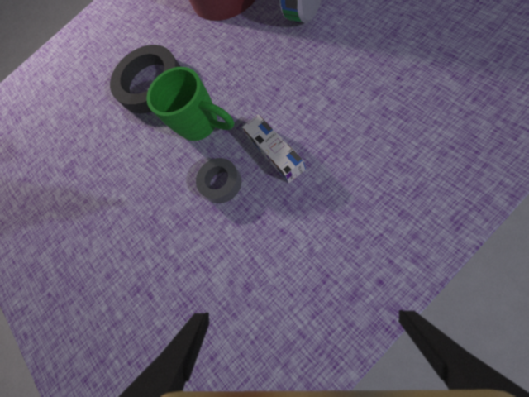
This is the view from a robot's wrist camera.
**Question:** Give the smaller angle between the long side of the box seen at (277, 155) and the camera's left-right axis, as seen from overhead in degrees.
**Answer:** About 53 deg.

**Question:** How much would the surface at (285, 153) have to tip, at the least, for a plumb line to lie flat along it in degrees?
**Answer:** About 90 deg.

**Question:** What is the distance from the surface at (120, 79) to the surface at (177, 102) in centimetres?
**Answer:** About 12 cm.

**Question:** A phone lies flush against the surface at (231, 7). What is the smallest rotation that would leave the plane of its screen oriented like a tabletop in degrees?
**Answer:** About 88 deg.

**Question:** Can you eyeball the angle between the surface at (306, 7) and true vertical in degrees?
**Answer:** About 0 deg.

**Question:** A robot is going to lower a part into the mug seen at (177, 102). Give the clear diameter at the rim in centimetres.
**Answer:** About 6 cm.

